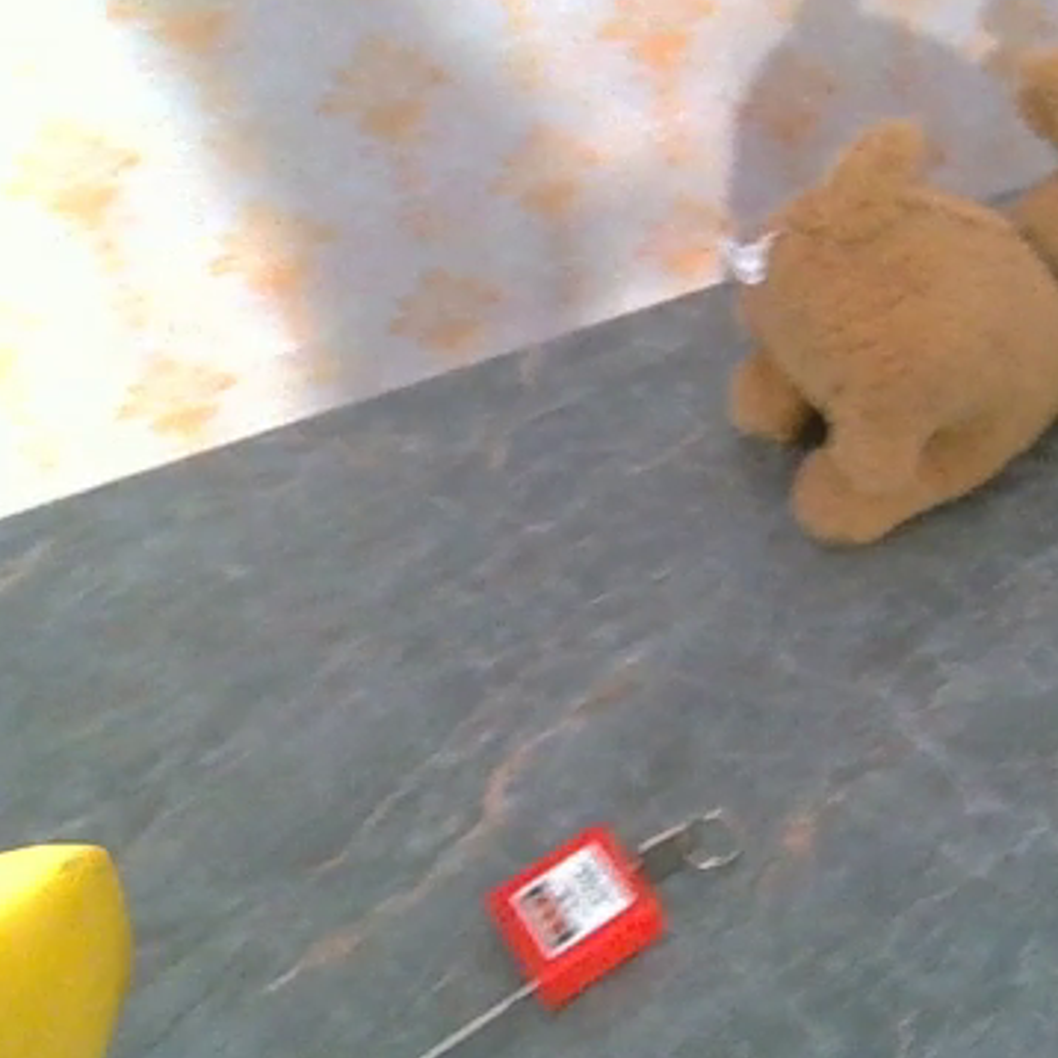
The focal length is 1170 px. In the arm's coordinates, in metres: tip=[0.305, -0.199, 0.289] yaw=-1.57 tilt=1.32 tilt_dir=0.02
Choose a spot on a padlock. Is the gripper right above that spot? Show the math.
Padlock: at (577, 911)
Where the gripper would land: below the picture
Gap right in the picture ~ -0.054 m
Gap up in the picture ~ 0.145 m
Picture right, in the arm's axes = (cos(yaw), sin(yaw)) = (cos(-1.57), sin(-1.57)) = (0.001, -1.000)
Picture up, in the arm's axes = (-sin(yaw), cos(yaw)) = (1.000, 0.001)
Move = gap right * picture right + gap up * picture up = -0.054 * (0.001, -1.000) + 0.145 * (1.000, 0.001) = (0.145, 0.054) m
Goal = tip + move = (0.305, -0.199) + (0.145, 0.054) = (0.450, -0.145) m
Distance to move = sqrt(0.145**2 + 0.054**2) = 0.155 m
Lined up (within 0.02 m)? 0.155 >= 0.02, so no
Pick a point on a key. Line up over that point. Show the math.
Key: at (690, 846)
Where the gripper would land: below the picture
Gap right in the picture ~ -0.019 m
Gap up in the picture ~ 0.177 m
Picture right, in the arm's axes = (cos(yaw), sin(yaw)) = (cos(-1.57), sin(-1.57)) = (0.001, -1.000)
Picture up, in the arm's axes = (-sin(yaw), cos(yaw)) = (1.000, 0.001)
Move = gap right * picture right + gap up * picture up = -0.019 * (0.001, -1.000) + 0.177 * (1.000, 0.001) = (0.177, 0.019) m
Goal = tip + move = (0.305, -0.199) + (0.177, 0.019) = (0.482, -0.180) m
Distance to move = sqrt(0.177**2 + 0.019**2) = 0.178 m
Lined up before the move (within 0.02 m)? 0.178 >= 0.02, so no
